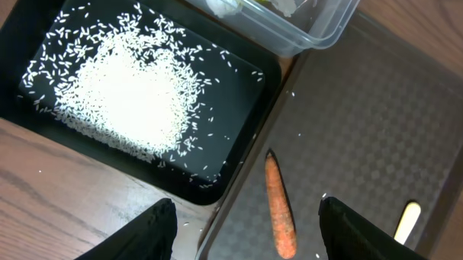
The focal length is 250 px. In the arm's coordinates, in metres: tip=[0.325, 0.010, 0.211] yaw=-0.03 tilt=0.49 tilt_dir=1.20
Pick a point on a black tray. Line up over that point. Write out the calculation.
Black tray: pixel (29, 22)
Where the gripper would land: (214, 149)
Gap right in the picture ≈ -0.196 m
Gap up in the picture ≈ 0.137 m
Picture right, in the arm's axes = (cos(yaw), sin(yaw)) = (cos(-0.03), sin(-0.03)) = (1.000, -0.030)
Picture up, in the arm's axes = (-sin(yaw), cos(yaw)) = (0.030, 1.000)
Move = gap right × picture right + gap up × picture up = -0.196 × (1.000, -0.030) + 0.137 × (0.030, 1.000) = (-0.192, 0.143) m
Goal = tip + move = (0.325, 0.010) + (-0.192, 0.143) = (0.133, 0.153) m
Length of the move = √((-0.192)² + 0.143²) = 0.239 m
Lined up already (within 0.02 m)? 0.239 ≥ 0.02, so no
